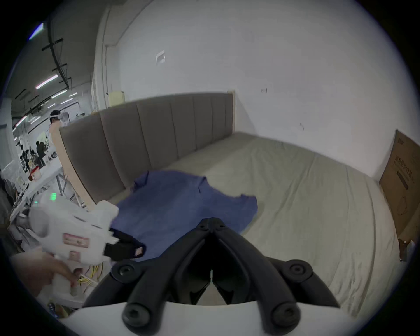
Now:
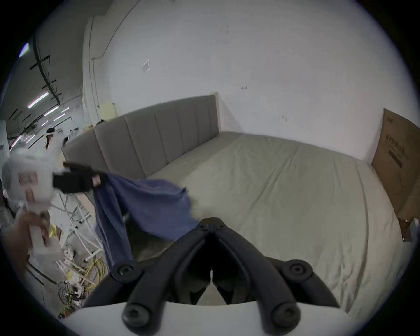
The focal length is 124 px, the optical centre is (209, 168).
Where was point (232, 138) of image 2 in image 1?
[247, 139]
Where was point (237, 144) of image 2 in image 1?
[253, 146]
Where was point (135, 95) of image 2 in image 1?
[146, 86]
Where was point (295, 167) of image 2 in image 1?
[313, 177]
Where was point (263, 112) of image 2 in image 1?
[280, 117]
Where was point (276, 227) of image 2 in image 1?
[298, 240]
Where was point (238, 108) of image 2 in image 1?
[255, 110]
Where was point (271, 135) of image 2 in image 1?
[286, 141]
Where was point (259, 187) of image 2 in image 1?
[279, 196]
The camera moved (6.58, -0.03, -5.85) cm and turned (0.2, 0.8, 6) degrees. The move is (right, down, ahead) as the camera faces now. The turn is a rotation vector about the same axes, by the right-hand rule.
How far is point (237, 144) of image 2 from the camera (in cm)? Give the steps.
In image 1: (253, 146)
Lens distortion: small
Corrected for the turn = (253, 146) rotated by (-0.2, -0.8, -6) degrees = (249, 142)
Shift in x = 249 - 237 = 12 px
Pixels from centre = 249 - 209 = 40 px
Depth = (focal length * move right - pixels from centre * move ahead) / shift = (124 * 6.58 - 40 * (-5.85)) / 12 = (815.92 - (-234)) / 12 = 1049.92 / 12 = 87.5 cm
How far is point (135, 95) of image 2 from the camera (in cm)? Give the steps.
In image 1: (146, 86)
Lens distortion: too large to triangulate
Depth by eye ≈ 173.0 cm
